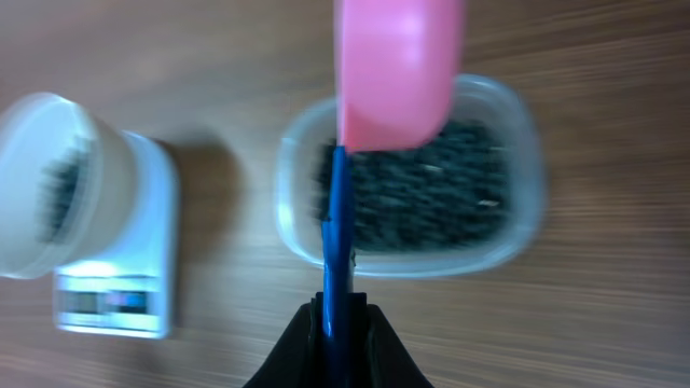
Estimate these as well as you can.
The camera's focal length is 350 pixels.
The distance from the camera to the spot at (549,140) is 10 inches.
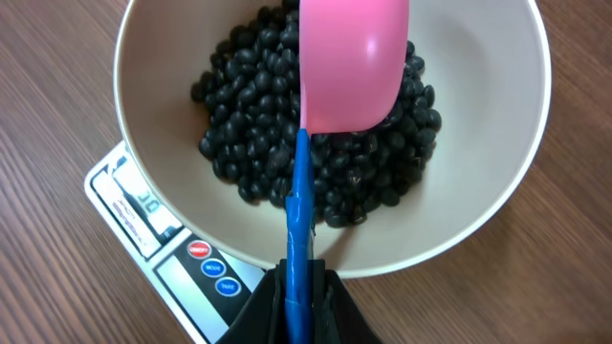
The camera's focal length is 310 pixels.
The distance from the camera to the spot at (180,200) is 5 inches.
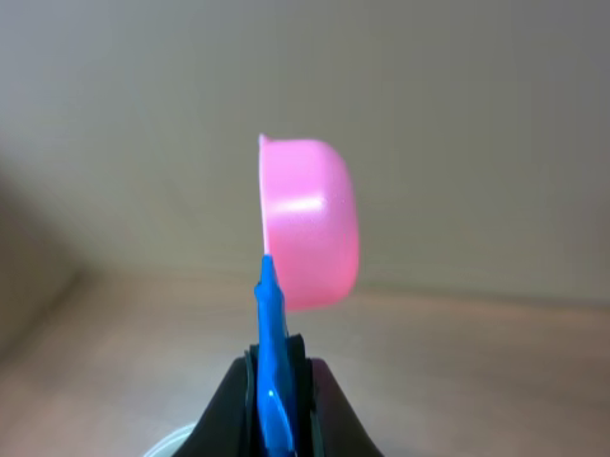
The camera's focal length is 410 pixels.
The distance from the camera to the spot at (164,276) is 31 inches.
